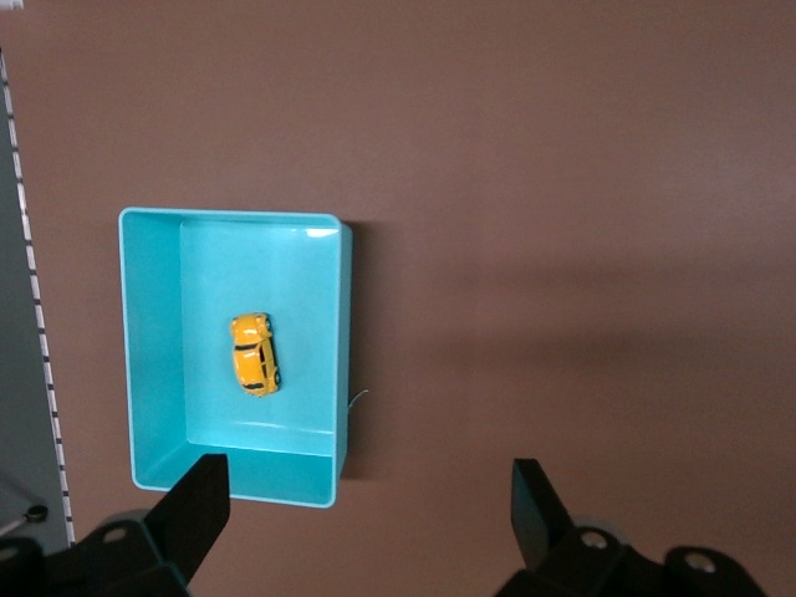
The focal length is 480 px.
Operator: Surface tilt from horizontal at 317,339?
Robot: about 2°
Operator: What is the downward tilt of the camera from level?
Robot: about 81°
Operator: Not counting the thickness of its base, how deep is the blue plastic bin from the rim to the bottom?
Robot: about 9 centimetres
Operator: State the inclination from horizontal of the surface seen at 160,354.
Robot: about 84°
